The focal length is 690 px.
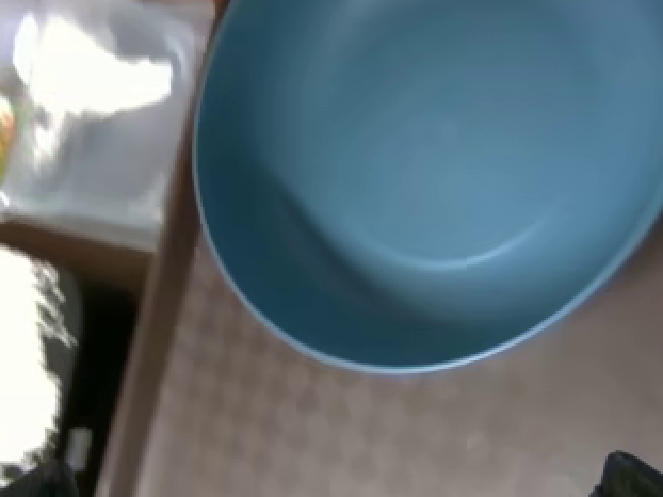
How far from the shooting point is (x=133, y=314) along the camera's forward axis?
384 mm

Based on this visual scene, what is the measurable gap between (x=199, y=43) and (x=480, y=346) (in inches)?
9.45

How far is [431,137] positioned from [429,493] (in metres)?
0.147

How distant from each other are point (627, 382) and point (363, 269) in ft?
0.371

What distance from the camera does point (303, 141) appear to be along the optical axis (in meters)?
0.325

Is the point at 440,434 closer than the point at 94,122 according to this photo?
Yes

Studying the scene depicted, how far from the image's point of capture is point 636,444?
9.37 inches

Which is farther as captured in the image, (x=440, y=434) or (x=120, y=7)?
(x=120, y=7)

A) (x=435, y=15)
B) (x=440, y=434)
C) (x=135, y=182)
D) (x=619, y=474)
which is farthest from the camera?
(x=135, y=182)

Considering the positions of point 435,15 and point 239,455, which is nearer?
point 435,15

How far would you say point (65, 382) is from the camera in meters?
0.413

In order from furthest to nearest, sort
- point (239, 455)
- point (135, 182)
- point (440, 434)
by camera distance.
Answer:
point (135, 182) > point (239, 455) > point (440, 434)

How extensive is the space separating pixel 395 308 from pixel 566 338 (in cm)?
6.6

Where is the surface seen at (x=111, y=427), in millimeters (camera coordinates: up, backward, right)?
(-96, -368, -118)

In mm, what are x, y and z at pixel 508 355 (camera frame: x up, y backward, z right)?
(-41, -268, 68)

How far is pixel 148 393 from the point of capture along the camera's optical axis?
0.365m

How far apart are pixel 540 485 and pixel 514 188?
11.2cm

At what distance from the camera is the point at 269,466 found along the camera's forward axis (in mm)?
322

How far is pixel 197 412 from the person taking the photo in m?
0.352

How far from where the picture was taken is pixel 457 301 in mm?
267

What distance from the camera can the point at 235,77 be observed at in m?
0.316

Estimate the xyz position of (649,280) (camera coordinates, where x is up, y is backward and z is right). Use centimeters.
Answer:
(-1.1, -24.4, 11.2)

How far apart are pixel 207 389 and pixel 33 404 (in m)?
0.148
